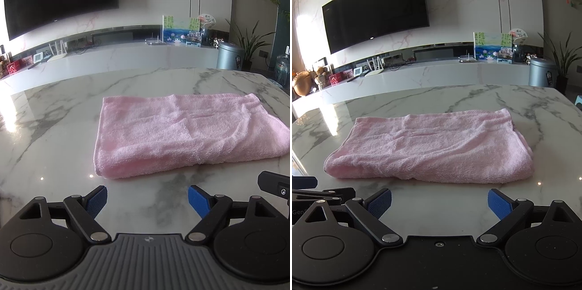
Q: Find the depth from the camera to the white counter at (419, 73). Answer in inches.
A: It's 52.7 inches away.
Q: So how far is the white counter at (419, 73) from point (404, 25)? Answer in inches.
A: Estimated: 19.3 inches.
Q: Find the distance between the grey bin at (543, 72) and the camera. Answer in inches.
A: Looks like 37.0 inches.
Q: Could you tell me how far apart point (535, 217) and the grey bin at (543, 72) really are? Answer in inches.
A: My estimate is 49.8 inches.
